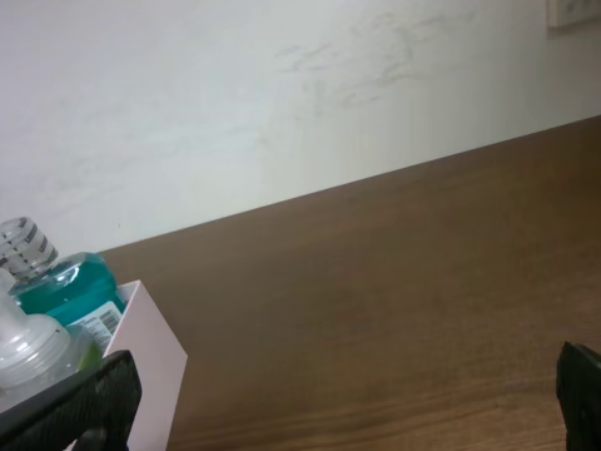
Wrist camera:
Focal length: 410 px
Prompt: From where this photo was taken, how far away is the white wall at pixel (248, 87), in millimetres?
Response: The camera is 561 millimetres from the white wall at pixel (248, 87).

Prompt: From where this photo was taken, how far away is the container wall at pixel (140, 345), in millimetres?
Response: The camera is 316 millimetres from the container wall at pixel (140, 345).

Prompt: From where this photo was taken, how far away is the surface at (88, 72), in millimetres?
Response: The camera is 558 millimetres from the surface at (88, 72).

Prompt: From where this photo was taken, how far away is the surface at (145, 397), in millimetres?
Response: The camera is 302 millimetres from the surface at (145, 397).

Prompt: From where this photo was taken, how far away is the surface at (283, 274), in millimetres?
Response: The camera is 457 millimetres from the surface at (283, 274).

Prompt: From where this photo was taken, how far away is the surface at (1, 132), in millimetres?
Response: The camera is 598 millimetres from the surface at (1, 132).

